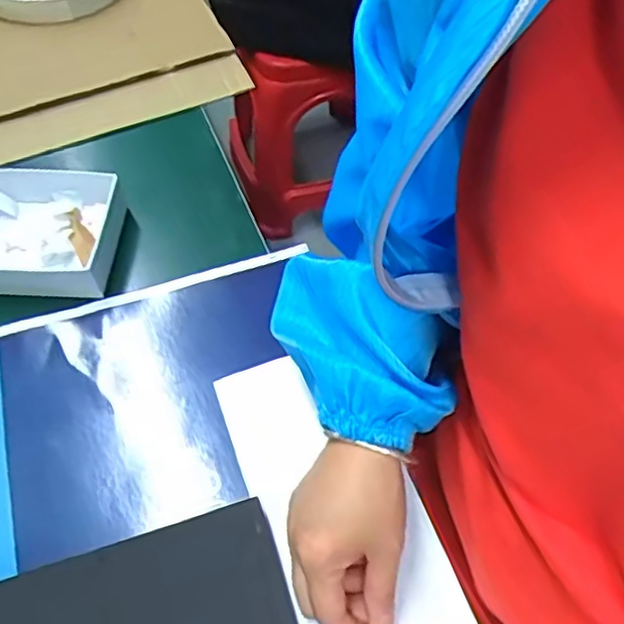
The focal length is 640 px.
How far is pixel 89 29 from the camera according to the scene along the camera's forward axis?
0.650m

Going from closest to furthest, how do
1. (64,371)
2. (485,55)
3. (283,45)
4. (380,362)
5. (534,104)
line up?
(485,55) < (534,104) < (380,362) < (64,371) < (283,45)

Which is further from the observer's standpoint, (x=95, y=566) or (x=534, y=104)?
(x=95, y=566)

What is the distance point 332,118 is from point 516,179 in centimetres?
140.9

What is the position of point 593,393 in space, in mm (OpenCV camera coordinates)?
(85, 25, 194)

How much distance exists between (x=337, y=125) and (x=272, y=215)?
36.8cm

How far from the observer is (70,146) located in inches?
21.76

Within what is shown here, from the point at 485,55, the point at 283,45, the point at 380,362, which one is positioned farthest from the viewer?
the point at 283,45

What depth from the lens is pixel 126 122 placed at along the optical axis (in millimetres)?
563

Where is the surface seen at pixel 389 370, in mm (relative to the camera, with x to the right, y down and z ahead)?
(40, 30, 330)

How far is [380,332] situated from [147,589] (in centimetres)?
18.7

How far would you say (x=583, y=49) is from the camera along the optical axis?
0.164 metres

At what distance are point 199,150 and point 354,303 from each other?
0.279 m

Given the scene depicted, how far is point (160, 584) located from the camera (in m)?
0.352

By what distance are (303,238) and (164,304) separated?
0.890 metres

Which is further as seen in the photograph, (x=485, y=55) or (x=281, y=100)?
(x=281, y=100)

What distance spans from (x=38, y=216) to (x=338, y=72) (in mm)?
736

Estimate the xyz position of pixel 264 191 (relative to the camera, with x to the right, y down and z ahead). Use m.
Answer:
(-0.096, -0.245, 1.282)

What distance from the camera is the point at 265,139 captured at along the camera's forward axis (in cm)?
117.6

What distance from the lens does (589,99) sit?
0.556 ft

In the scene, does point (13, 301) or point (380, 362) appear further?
point (13, 301)

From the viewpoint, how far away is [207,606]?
1.136 feet

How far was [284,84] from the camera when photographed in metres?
1.086
